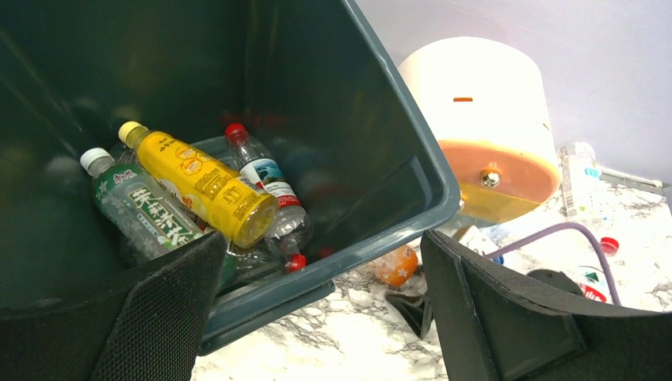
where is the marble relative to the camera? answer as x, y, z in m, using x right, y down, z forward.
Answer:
0.011, 0.208, 0.494
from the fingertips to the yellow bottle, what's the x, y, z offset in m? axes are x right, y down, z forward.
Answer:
-0.096, -0.007, 0.198
